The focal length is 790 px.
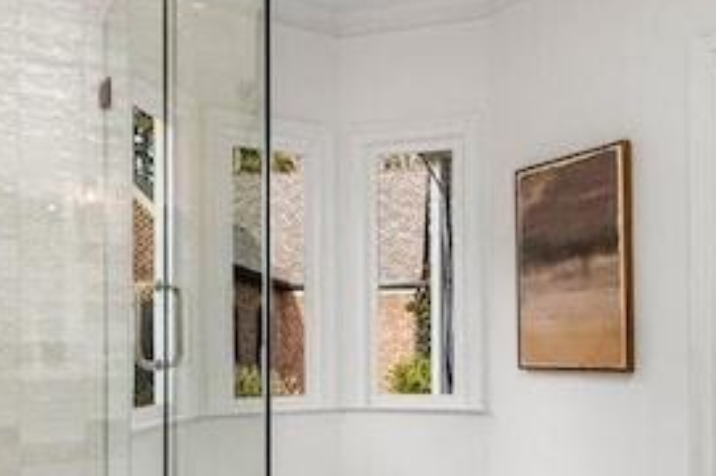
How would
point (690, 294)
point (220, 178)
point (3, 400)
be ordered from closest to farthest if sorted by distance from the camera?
point (220, 178)
point (3, 400)
point (690, 294)

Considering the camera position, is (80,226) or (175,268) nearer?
(175,268)

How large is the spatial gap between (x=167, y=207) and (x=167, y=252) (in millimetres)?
117

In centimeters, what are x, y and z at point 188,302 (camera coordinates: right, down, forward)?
(-41, 16, 191)

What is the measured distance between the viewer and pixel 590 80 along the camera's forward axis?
3208 mm

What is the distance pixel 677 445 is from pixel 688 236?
2.35ft

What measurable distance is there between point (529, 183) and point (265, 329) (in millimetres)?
2003

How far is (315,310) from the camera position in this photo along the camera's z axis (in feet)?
12.3

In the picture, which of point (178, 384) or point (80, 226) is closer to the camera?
point (178, 384)

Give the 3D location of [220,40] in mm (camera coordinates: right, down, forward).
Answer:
(-310, -428, 1860)

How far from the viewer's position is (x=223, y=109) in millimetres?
1831

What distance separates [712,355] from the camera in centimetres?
261

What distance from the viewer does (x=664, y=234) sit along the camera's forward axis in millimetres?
2826

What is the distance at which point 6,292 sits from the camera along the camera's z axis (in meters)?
2.22

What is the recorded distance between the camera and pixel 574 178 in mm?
3169

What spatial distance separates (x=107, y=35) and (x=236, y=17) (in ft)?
2.68

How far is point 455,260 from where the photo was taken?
3727 millimetres

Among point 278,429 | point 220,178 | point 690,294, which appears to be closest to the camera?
point 220,178

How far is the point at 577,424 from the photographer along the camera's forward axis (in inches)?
122

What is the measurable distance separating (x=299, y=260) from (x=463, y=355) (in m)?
0.90

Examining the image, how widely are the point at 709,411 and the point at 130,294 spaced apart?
1.90m

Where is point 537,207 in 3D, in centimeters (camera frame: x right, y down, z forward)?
(74, -11, 333)

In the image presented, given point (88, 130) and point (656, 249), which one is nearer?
point (88, 130)
